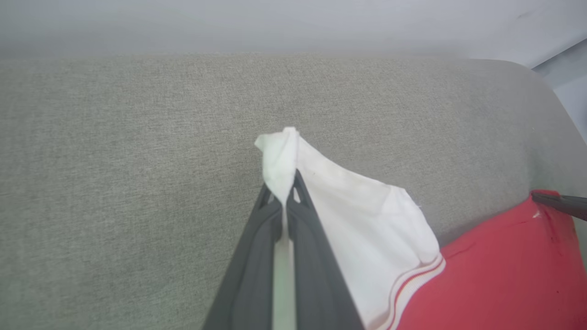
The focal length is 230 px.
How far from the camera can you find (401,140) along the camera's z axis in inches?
10.27

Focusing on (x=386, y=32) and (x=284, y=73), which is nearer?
(x=284, y=73)

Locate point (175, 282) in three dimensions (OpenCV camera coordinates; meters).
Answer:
(-0.079, 0.086, 0.150)

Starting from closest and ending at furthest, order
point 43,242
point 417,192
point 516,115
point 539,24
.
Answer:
point 43,242, point 417,192, point 516,115, point 539,24

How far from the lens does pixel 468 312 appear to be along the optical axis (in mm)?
203

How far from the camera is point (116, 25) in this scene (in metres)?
0.32

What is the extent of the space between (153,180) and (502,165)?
416 millimetres

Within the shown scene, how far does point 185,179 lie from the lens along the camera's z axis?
178 millimetres

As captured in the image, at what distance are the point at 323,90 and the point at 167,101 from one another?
0.16 metres

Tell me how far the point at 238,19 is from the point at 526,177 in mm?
485

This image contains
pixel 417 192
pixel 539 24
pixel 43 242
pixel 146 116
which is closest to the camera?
pixel 43 242

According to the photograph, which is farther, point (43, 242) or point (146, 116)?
point (146, 116)

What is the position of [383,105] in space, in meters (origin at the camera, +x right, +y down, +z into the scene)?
(0.112, -0.062, 0.278)

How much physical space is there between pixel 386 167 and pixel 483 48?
51.3cm

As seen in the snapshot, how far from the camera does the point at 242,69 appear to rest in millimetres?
244

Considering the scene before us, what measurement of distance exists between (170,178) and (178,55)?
0.444 ft

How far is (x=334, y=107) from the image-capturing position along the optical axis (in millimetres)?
254

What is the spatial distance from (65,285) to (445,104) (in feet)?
1.42

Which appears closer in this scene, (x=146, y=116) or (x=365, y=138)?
(x=146, y=116)

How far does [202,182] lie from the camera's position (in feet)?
0.59

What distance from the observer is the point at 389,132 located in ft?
0.85

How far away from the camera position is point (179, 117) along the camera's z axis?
199mm

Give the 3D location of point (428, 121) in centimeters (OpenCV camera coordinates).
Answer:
(17.6, -4.4, 29.0)
